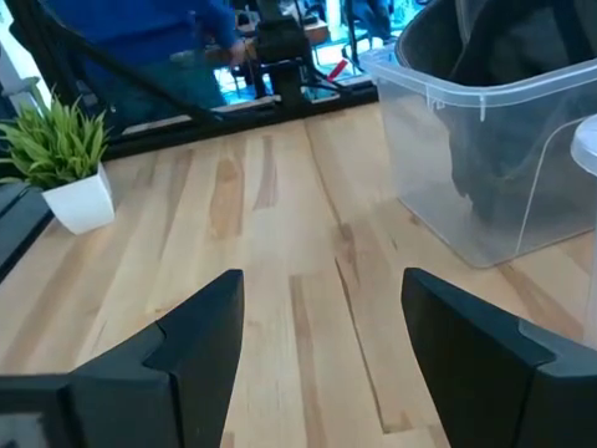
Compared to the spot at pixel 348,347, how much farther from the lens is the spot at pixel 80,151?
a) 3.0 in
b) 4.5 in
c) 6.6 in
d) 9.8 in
c)
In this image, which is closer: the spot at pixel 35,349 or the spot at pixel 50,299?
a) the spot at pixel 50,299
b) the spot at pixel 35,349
b)
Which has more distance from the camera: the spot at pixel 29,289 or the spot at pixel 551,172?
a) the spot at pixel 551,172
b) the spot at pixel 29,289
b)
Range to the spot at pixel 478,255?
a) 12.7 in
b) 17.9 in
a)
